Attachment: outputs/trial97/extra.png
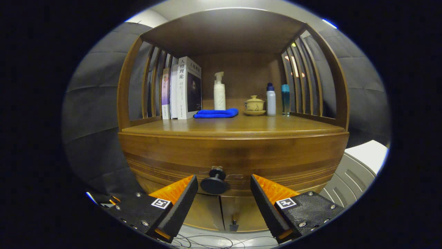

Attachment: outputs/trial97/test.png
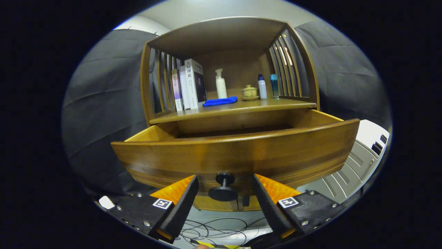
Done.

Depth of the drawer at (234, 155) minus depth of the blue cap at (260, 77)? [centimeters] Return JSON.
{"answer_cm": -32.0}

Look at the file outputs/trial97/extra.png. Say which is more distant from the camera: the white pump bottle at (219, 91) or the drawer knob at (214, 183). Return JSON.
{"answer": "white pump bottle"}

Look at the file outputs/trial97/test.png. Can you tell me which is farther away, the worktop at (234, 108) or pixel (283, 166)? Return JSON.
{"answer": "worktop at (234, 108)"}

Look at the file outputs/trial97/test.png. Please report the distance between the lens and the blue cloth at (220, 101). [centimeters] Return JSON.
{"answer_cm": 47.8}

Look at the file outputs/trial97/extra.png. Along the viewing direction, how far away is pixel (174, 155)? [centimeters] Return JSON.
{"answer_cm": 19.3}

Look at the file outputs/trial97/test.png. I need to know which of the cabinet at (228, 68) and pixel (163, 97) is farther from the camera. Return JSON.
{"answer": "cabinet at (228, 68)"}

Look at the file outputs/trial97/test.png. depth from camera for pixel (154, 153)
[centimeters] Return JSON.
{"answer_cm": 15.2}

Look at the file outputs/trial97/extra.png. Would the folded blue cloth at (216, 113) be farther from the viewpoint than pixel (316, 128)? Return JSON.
{"answer": true}

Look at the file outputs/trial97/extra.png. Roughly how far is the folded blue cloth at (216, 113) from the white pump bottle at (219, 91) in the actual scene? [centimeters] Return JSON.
{"answer_cm": 10.6}

